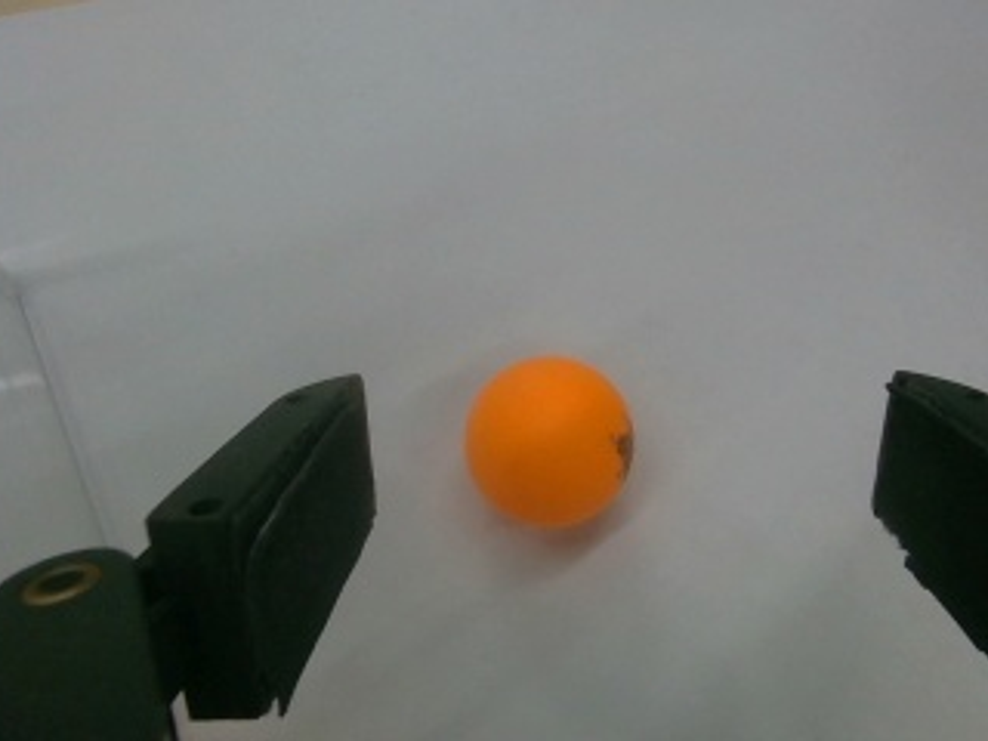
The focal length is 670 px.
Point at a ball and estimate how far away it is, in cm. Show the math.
Pixel: (548, 446)
Opposite edges: (548, 356), (548, 529)
Span in the image = 529 − 356 = 173 px
Physical span ≈ 3.9 cm
Distance from the camera = focal length × physical span / span in the image = 670 × 3.9 / 173 = 15.1 cm
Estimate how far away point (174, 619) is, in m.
0.06
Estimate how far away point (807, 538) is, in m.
0.18
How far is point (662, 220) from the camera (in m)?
0.23
